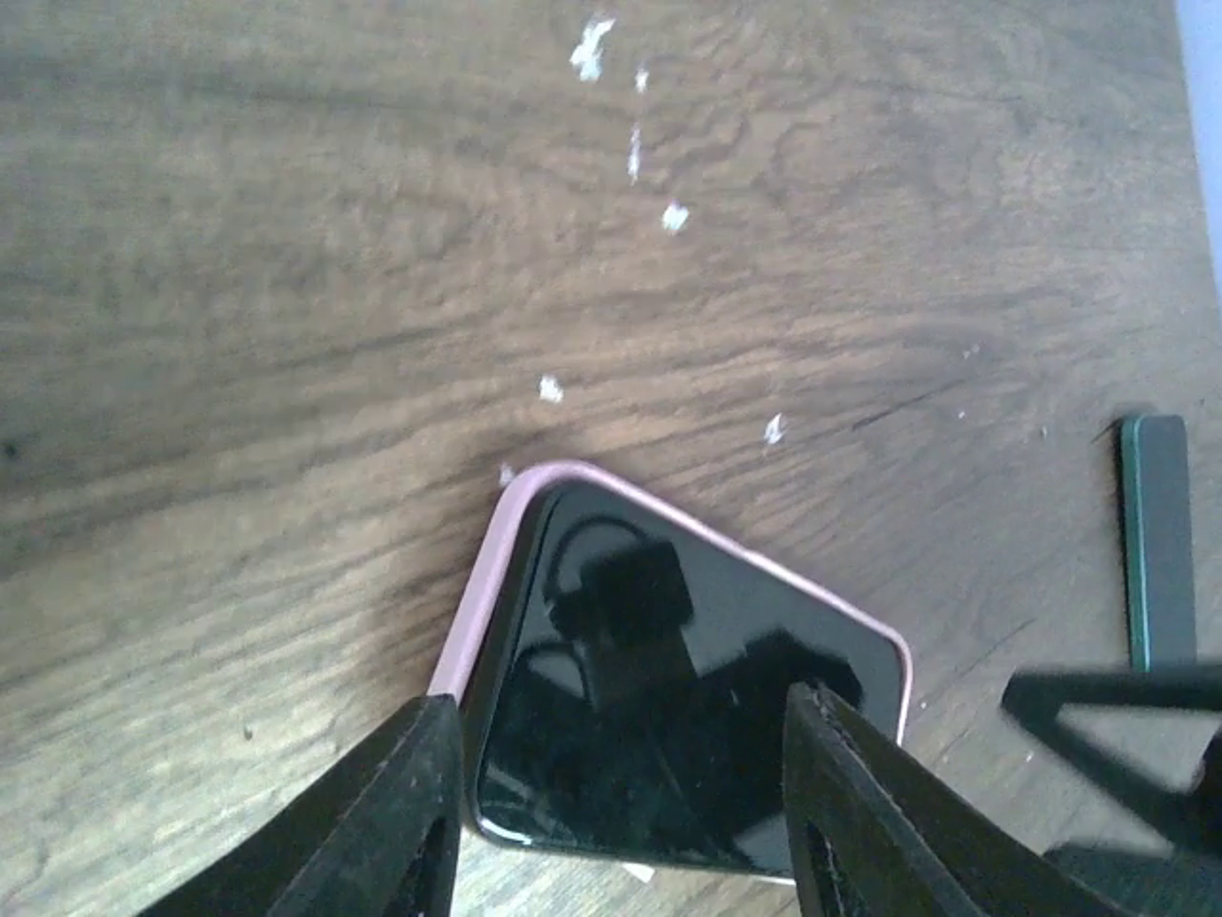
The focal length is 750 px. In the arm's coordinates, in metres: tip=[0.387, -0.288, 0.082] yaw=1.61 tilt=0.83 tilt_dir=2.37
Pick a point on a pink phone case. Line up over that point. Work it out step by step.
Pink phone case: at (464, 639)
Spot straight below the gripper: (411, 668)
Error right in the picture ≈ 0.006 m
Error up in the picture ≈ 0.007 m
Picture right, in the arm's axes = (cos(yaw), sin(yaw)) = (cos(1.61), sin(1.61)) = (-0.039, 0.999)
Picture up, in the arm's axes = (-sin(yaw), cos(yaw)) = (-0.999, -0.039)
Move = error right × picture right + error up × picture up = 0.006 × (-0.039, 0.999) + 0.007 × (-0.999, -0.039) = (-0.007, 0.006) m
New position = tip + move = (0.387, -0.288) + (-0.007, 0.006) = (0.380, -0.282) m
Distance to move = √((-0.007)² + 0.006²) = 0.009 m
Lined up already (within 0.02 m)? 0.009 < 0.02, so yes
